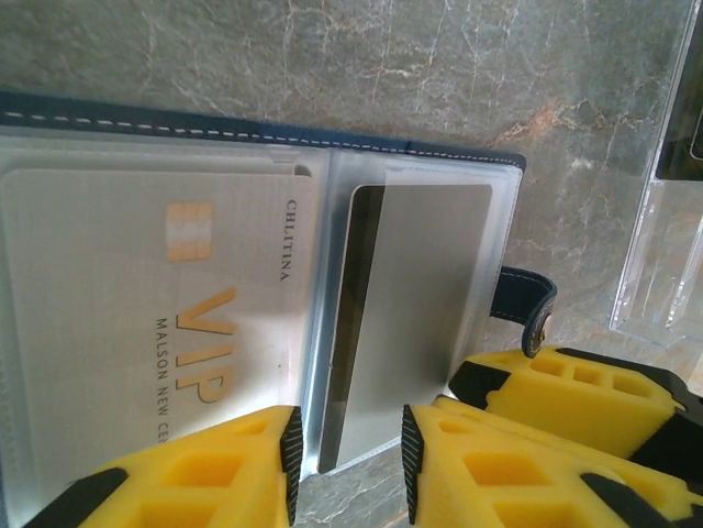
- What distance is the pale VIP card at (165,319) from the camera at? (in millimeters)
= 82
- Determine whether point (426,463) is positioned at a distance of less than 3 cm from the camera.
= no
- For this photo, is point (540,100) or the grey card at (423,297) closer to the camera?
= grey card at (423,297)
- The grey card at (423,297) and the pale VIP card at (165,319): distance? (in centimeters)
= 7.4
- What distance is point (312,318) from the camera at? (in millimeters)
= 106
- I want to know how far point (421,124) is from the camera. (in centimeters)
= 11.9
